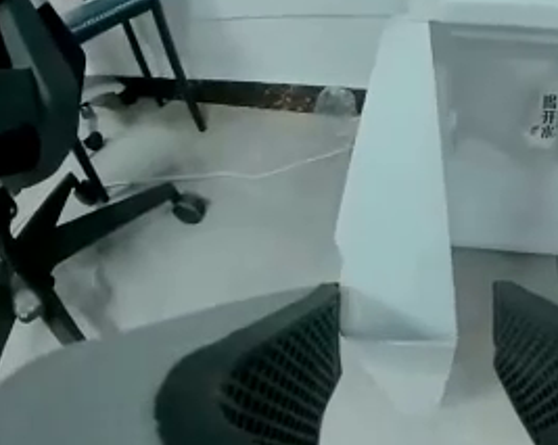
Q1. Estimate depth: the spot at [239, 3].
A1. Looking through the camera, the spot at [239, 3] is about 28.9in away.

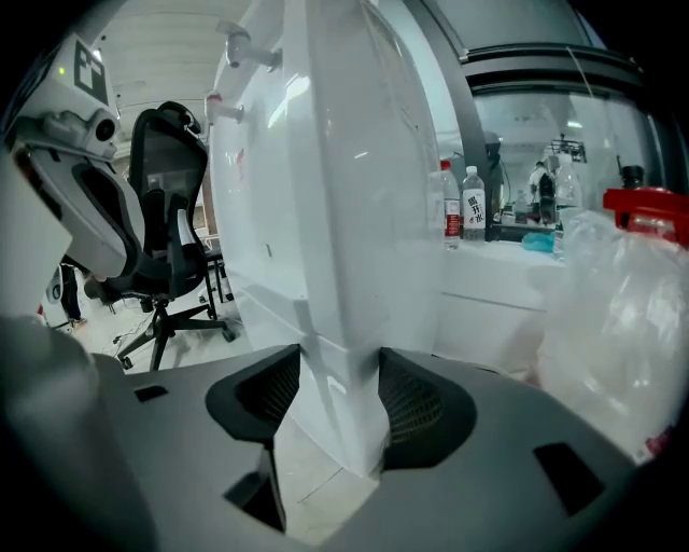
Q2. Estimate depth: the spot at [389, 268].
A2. Looking through the camera, the spot at [389, 268] is about 3.9in away.

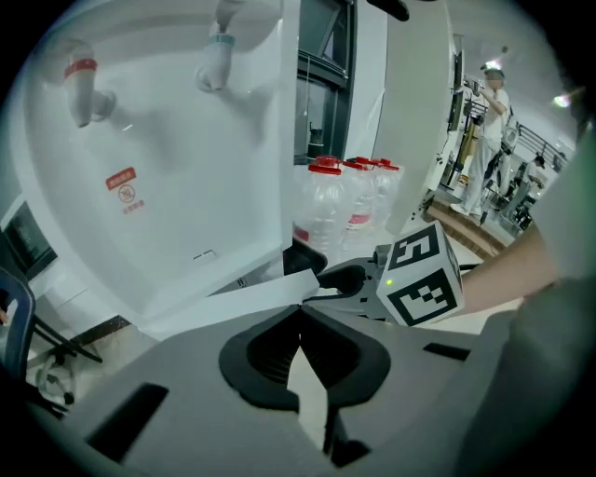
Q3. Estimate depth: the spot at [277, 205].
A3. Looking through the camera, the spot at [277, 205] is about 8.0in away.

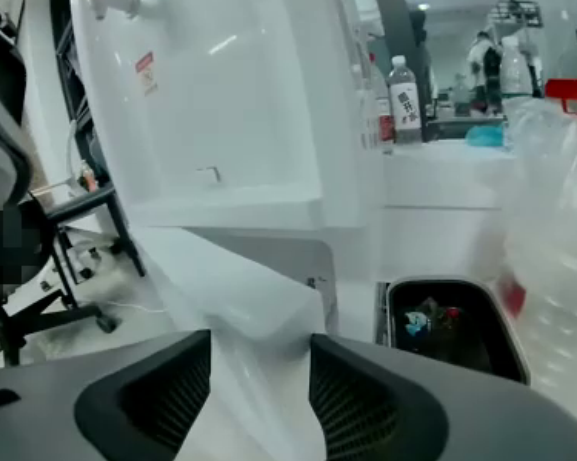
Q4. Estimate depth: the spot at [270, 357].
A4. Looking through the camera, the spot at [270, 357] is about 3.6in away.

